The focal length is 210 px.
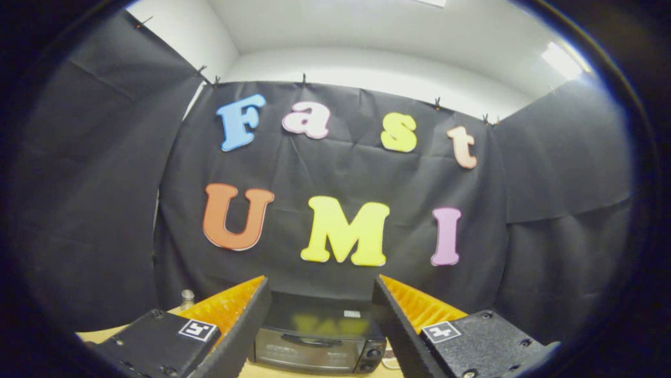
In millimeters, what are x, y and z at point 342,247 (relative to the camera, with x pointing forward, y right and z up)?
(813, 30, -272)

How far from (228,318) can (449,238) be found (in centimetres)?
97.7

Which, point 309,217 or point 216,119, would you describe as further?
point 216,119

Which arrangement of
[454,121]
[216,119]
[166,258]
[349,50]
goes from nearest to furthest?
[166,258] → [216,119] → [454,121] → [349,50]

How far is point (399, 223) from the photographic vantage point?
862 mm

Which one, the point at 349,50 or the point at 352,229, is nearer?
the point at 352,229

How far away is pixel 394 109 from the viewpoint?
1.062m

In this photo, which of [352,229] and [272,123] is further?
[272,123]

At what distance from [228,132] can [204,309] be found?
40.26 inches

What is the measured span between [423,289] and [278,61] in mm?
1969

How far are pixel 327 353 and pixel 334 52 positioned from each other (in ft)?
6.545

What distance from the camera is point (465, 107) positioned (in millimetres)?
1166

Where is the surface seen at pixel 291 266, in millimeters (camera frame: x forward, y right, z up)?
(767, -174, -355)

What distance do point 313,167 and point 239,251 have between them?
52.3cm

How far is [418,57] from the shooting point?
1.428 metres

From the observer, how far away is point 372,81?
1.183 meters

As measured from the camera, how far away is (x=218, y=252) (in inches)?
29.23

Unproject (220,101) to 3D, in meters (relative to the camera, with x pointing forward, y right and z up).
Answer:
(0.957, -0.648, 0.585)

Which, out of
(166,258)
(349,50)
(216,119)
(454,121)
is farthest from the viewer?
(349,50)

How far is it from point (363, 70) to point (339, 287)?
151.3 centimetres

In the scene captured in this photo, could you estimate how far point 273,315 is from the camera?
46.5 centimetres

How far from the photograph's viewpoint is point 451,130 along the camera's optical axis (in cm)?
105.3

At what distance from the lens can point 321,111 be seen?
996mm
